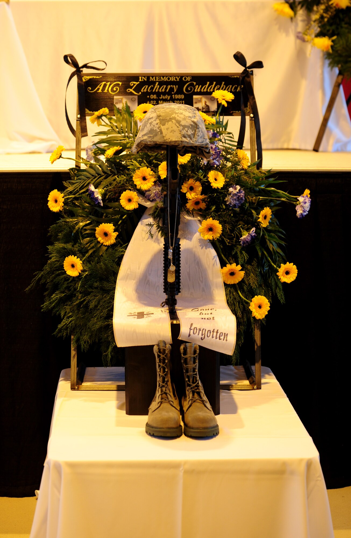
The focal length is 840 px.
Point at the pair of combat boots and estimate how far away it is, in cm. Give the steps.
Position in the image: (170, 401)
Edges: (169, 344), (185, 434)
Size in pixels = √((185 − 169)² + (434 − 344)²) = 91 px
Actual size ≈ 28.1 cm
Distance = focal length × actual size / size in pixels = 840 × 28.1 / 91 = 259.4 cm
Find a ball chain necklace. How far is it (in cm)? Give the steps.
Position in the image: (171, 247)
Edges: (169, 151), (171, 281)
Size in pixels = √((171 − 169)² + (281 − 151)²) = 130 px
Actual size ≈ 41.6 cm
Distance = focal length × actual size / size in pixels = 840 × 41.6 / 130 = 268.8 cm
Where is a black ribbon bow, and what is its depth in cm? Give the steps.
Position in the image: (252, 101)
Edges: (239, 50), (257, 167)
Size in pixels = √((257 − 239)² + (167 − 50)²) = 118 px
Actual size ≈ 44.3 cm
Distance = focal length × actual size / size in pixels = 840 × 44.3 / 118 = 315.4 cm
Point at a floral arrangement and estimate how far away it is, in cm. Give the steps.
Position in the image: (119, 212)
Edges: (48, 248), (309, 201)
Size in pixels = √((309 − 48)² + (248 − 201)²) = 265 px
Actual size ≈ 93.4 cm
Distance = focal length × actual size / size in pixels = 840 × 93.4 / 265 = 296.1 cm
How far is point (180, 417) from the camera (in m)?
2.609
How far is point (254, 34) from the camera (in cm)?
383.9
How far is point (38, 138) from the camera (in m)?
3.832
